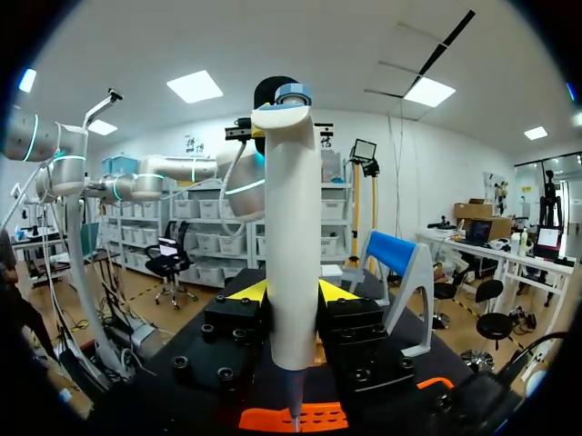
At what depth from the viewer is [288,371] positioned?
0.966 feet

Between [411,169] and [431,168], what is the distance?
45.0cm

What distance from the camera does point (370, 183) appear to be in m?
2.572

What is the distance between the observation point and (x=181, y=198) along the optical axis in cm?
260.5

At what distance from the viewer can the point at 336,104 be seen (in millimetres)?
2482

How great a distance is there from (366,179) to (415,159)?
99.6 cm

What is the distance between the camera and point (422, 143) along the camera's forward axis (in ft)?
8.453

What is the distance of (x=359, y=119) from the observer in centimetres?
262.4

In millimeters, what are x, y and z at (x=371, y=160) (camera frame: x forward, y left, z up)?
(2001, -867, 585)

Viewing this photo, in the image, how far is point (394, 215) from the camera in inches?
101.45

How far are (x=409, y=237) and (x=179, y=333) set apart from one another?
3.034 meters

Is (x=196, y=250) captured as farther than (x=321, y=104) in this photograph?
No

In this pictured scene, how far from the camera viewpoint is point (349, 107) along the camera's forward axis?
2531 mm

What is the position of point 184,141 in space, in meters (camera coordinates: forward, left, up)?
(2.759, 1.910, 1.221)

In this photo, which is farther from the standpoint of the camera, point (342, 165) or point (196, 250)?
point (342, 165)

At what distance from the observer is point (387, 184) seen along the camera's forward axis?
8.493 ft

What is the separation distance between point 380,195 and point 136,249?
4.079 meters

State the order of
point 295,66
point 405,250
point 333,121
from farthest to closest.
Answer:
point 333,121 → point 295,66 → point 405,250

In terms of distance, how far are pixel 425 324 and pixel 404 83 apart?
8.311 ft

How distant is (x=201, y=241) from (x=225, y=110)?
2.007 metres

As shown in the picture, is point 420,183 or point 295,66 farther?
point 420,183

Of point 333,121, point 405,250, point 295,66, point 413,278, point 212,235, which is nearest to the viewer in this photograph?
point 413,278

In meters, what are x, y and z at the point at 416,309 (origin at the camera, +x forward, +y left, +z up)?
(1.619, -1.348, -1.085)
